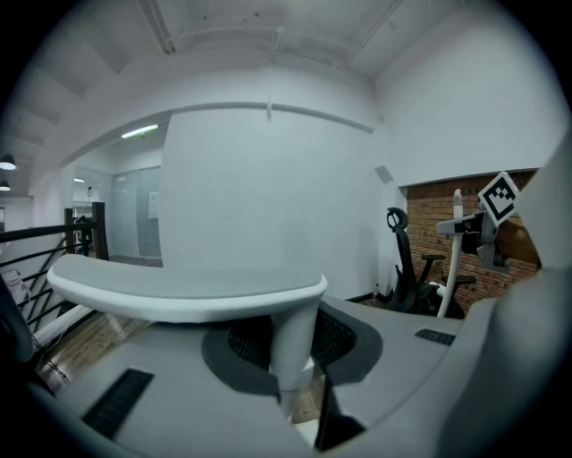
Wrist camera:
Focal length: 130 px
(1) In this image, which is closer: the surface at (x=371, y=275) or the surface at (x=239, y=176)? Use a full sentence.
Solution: The nearer to the camera, of the surface at (x=371, y=275) and the surface at (x=239, y=176), is the surface at (x=239, y=176).
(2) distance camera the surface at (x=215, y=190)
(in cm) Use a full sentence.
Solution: The surface at (x=215, y=190) lies at roughly 106.1 cm from the camera.
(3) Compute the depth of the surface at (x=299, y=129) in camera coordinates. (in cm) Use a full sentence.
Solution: The z-distance from the camera to the surface at (x=299, y=129) is 114.7 cm.
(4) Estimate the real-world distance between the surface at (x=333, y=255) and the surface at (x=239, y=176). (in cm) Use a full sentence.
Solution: The actual distance between the surface at (x=333, y=255) and the surface at (x=239, y=176) is close to 116.5 cm.
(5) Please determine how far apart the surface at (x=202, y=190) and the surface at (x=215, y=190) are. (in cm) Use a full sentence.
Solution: The surface at (x=215, y=190) lies at a distance from the surface at (x=202, y=190) of about 12.4 cm.
